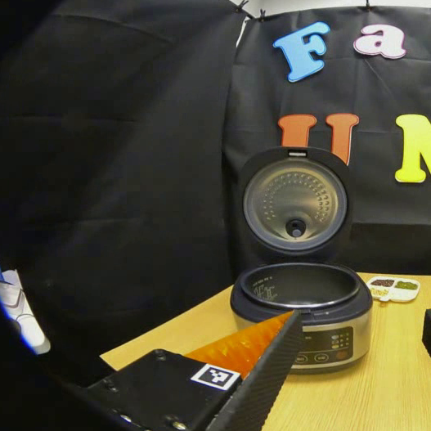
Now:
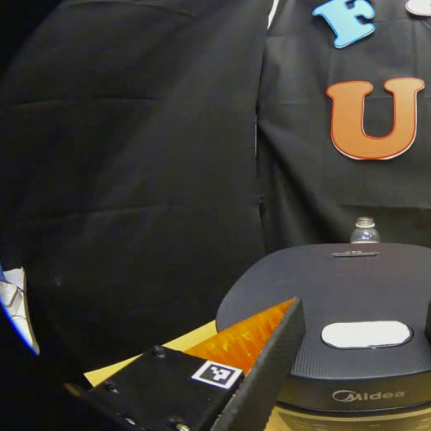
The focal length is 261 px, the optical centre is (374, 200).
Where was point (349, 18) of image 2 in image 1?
[304, 53]
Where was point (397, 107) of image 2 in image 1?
[335, 139]
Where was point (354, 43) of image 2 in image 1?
[305, 78]
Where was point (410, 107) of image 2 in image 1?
[345, 139]
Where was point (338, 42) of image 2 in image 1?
[291, 77]
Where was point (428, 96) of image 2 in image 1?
[361, 130]
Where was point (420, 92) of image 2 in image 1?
[355, 127]
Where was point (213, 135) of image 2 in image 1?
[183, 156]
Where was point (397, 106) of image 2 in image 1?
[334, 138]
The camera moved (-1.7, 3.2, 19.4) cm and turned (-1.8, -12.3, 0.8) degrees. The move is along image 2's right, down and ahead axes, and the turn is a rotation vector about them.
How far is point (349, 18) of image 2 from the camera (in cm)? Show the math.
Match in image 1: (304, 53)
Lens distortion: too large to triangulate
Depth by eye ≈ 73.5 cm
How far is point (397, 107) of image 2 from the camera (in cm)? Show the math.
Match in image 1: (335, 139)
Lens distortion: too large to triangulate
Depth by eye ≈ 72.1 cm
